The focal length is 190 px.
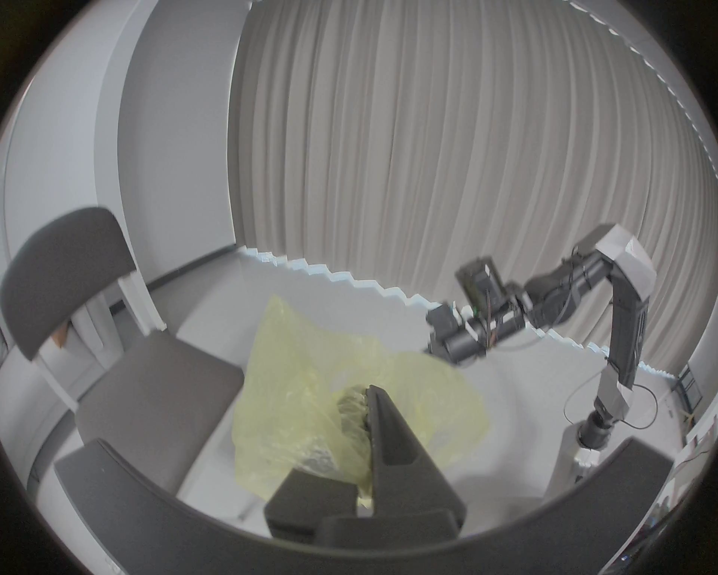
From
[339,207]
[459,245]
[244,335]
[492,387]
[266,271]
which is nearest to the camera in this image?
[492,387]

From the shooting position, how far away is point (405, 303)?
1.391 meters

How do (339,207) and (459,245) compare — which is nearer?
(459,245)

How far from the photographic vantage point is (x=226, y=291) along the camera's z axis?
4.183 ft

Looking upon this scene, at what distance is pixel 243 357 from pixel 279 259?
1.112 m

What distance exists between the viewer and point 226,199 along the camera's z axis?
158.1 centimetres

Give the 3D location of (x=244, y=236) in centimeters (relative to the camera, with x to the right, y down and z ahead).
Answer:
(-119.8, -54.0, 177.9)

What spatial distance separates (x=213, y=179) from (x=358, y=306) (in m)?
1.753

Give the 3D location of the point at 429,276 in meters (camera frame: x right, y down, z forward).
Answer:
(0.492, -0.085, 1.343)

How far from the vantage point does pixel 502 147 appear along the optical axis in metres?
0.786

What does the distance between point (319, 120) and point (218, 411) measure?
159.1 cm

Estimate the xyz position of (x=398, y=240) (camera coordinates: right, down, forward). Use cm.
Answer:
(25.9, -32.6, 128.8)

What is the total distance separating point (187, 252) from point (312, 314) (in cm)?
133.6

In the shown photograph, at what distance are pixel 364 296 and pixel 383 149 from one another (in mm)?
1003

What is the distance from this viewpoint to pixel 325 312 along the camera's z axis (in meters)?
1.216

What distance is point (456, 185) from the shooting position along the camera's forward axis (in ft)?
3.261

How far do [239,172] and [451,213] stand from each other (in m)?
1.825

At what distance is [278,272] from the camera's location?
5.272ft

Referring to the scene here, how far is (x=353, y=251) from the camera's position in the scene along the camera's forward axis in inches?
58.20

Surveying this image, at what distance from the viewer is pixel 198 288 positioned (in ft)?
4.114

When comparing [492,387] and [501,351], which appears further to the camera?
[501,351]

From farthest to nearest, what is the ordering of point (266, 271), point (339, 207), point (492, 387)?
point (266, 271)
point (339, 207)
point (492, 387)

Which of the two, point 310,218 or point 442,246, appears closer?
point 442,246
